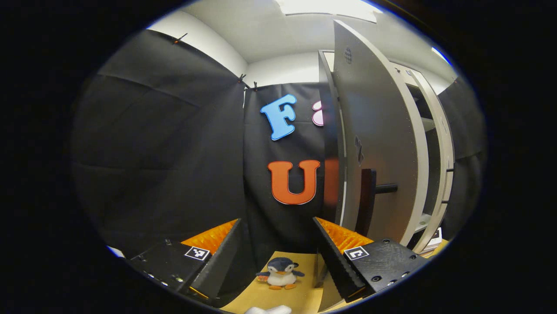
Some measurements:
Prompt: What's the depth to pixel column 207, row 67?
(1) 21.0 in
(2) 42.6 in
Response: 1

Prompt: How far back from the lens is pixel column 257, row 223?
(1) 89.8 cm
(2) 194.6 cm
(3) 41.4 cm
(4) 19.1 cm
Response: 1

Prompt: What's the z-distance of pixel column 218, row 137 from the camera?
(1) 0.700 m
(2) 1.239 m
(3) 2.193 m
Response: 1

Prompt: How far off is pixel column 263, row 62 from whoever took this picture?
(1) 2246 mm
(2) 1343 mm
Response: 2

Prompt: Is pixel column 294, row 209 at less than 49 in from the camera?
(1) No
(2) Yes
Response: 2

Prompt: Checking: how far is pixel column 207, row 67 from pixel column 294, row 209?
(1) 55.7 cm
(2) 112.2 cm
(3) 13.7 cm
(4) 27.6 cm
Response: 2

